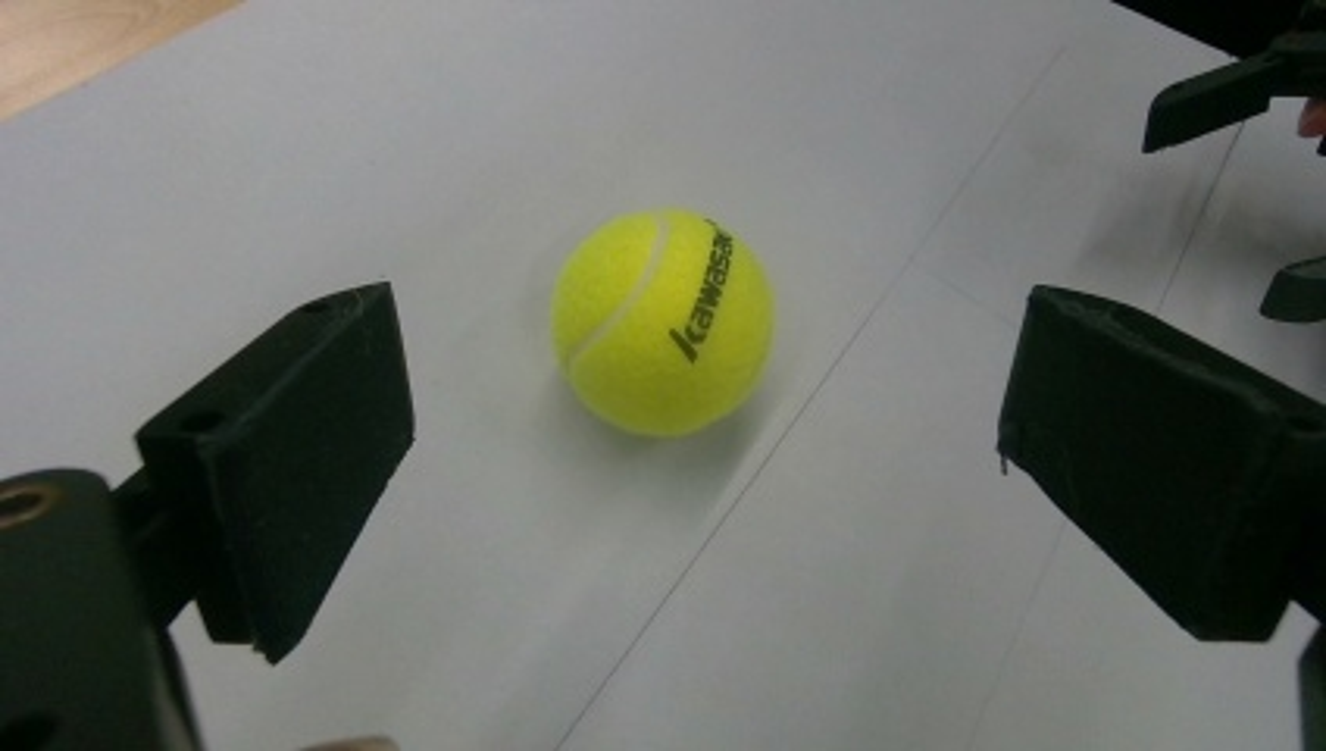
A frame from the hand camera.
how wide is the tennis ball, more than 20 cm? Answer yes or no.
No
Estimate the distance from the camera to the tennis ball. Give it in centimeters. Reply in plain English.
Approximately 17.5 cm.
